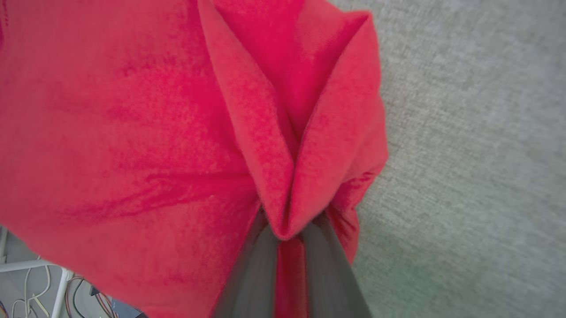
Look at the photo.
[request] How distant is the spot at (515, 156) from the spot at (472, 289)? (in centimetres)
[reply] 5.1 centimeters
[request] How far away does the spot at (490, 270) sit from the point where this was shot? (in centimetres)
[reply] 7.4 centimeters
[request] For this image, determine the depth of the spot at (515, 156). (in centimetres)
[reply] 6.6 centimeters
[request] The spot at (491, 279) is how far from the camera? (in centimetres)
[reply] 7.4 centimeters
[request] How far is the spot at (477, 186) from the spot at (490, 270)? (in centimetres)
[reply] 3.2 centimeters
